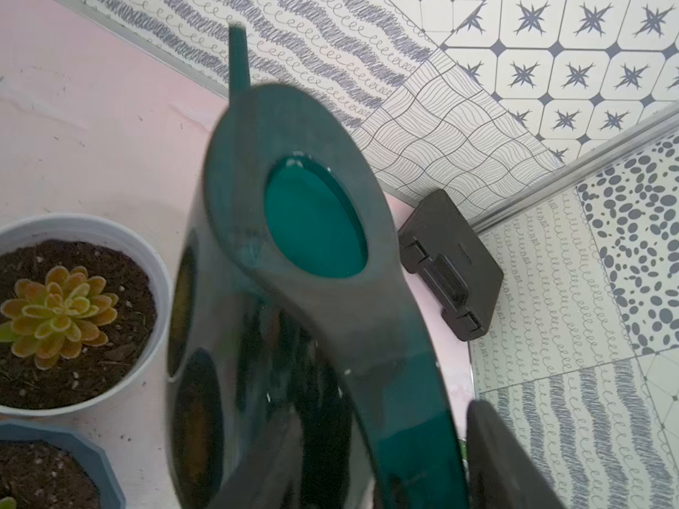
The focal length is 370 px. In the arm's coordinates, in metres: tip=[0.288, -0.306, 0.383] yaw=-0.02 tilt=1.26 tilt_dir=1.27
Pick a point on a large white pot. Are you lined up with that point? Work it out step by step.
Large white pot: pixel (59, 225)
Spot straight below the gripper: (93, 503)
Gap right in the image: about -0.106 m
Gap up in the image: about 0.150 m
Image right, in the arm's axes = (cos(yaw), sin(yaw)) = (cos(-0.02), sin(-0.02)) = (1.000, -0.020)
Image up, in the arm's axes = (-sin(yaw), cos(yaw)) = (0.020, 1.000)
Move = gap right * image right + gap up * image up = -0.106 * (1.000, -0.020) + 0.150 * (0.020, 1.000) = (-0.103, 0.152) m
Goal = tip + move = (0.288, -0.306) + (-0.103, 0.152) = (0.185, -0.154) m
Length of the move = sqrt((-0.103)^2 + 0.152^2) = 0.184 m
Lined up (within 0.02 m)? 0.184 >= 0.02, so no
